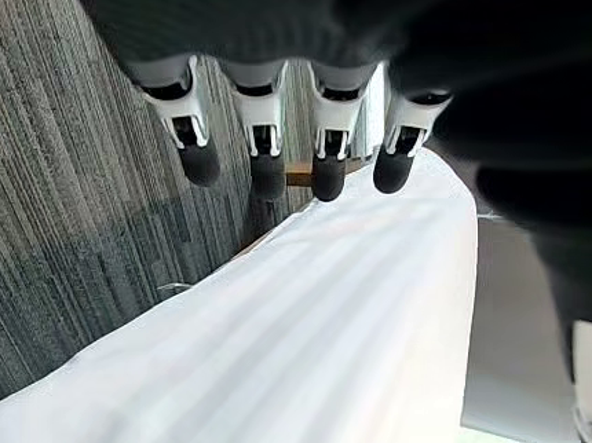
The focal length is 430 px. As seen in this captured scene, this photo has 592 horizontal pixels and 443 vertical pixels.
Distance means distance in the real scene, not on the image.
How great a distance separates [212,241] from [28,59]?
457 mm

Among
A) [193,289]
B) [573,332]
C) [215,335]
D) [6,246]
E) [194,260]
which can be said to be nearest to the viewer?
[573,332]

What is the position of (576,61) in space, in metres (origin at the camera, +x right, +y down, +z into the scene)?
(0.034, -0.019, 0.054)

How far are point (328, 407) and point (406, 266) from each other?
0.238 meters

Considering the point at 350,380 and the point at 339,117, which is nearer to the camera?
the point at 339,117

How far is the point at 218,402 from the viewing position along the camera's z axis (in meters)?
0.268

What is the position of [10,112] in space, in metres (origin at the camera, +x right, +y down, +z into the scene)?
(-0.370, -0.137, 0.617)

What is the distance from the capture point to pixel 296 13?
0.224ft

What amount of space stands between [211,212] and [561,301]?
923 millimetres

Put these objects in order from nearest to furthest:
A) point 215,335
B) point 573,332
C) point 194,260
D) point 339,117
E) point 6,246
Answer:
point 573,332
point 339,117
point 215,335
point 6,246
point 194,260

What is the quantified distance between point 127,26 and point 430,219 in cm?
58.0

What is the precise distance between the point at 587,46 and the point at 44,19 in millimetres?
753

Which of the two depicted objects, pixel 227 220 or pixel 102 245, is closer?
pixel 102 245

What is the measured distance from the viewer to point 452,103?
0.068 metres

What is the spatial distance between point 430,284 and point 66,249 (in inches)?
21.38

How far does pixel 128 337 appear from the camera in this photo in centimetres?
32.4

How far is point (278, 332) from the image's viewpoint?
1.124 ft

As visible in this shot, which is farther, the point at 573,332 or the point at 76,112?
the point at 76,112

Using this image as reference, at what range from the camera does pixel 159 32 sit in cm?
7.8

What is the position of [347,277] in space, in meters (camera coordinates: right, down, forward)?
(0.053, 0.058, 0.440)

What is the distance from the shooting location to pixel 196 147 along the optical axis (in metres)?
0.153

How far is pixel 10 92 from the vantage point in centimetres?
61.6

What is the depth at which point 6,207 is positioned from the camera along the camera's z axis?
0.609 meters
